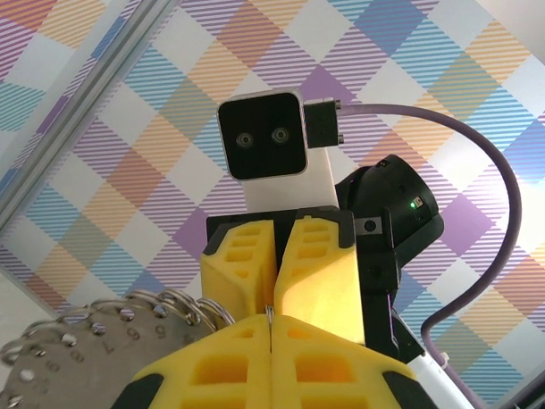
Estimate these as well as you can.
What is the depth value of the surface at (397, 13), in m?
0.606 meters.
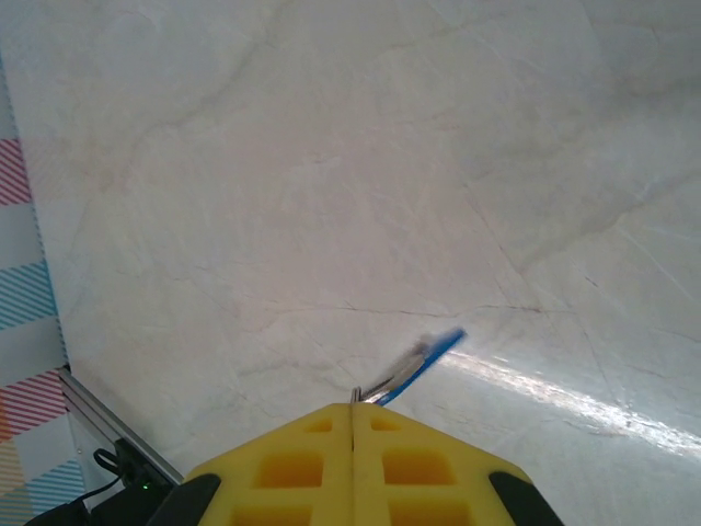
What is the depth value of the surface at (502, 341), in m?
0.184 meters.
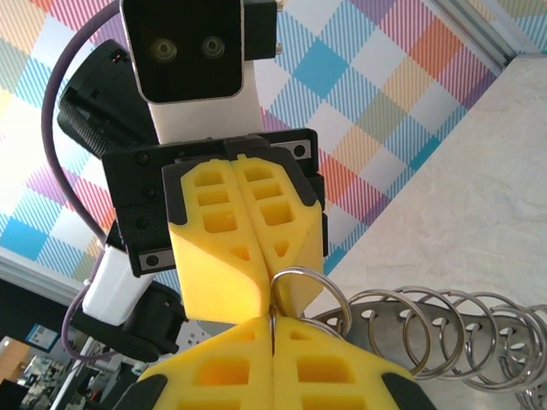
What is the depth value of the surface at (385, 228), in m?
0.746 meters.
